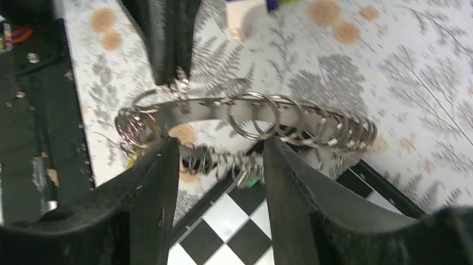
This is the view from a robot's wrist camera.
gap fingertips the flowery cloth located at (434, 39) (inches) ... 15.5
